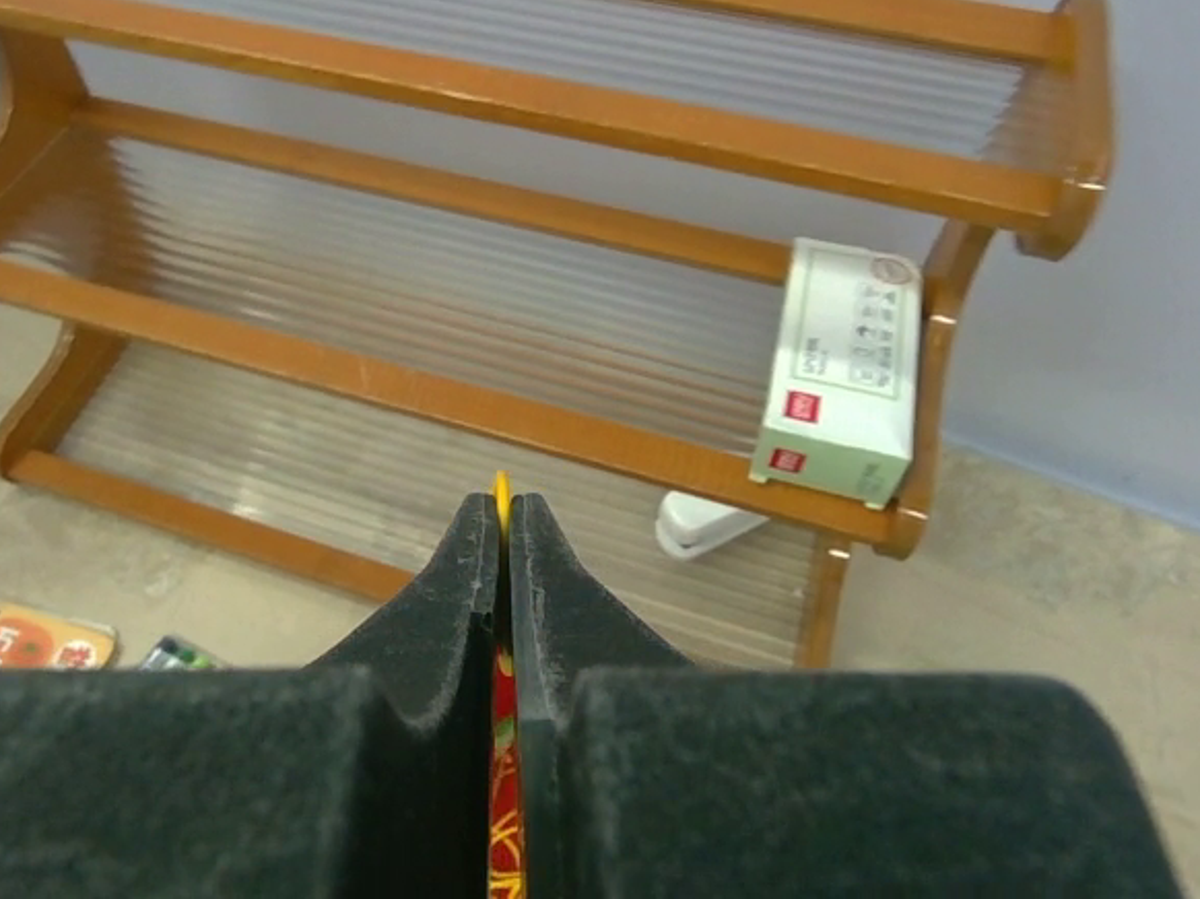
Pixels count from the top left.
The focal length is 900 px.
Does the white box at (x=840, y=409) measure less than 7 cm from side to side? Yes or no?
Yes

I want to know how far the orange notebook at (x=19, y=636) is from the white box at (x=840, y=409). (in centimetres)
Best guess: 44 cm.

From the camera, how far is the white box at (x=840, y=409)? (in centimetres)
34 cm.

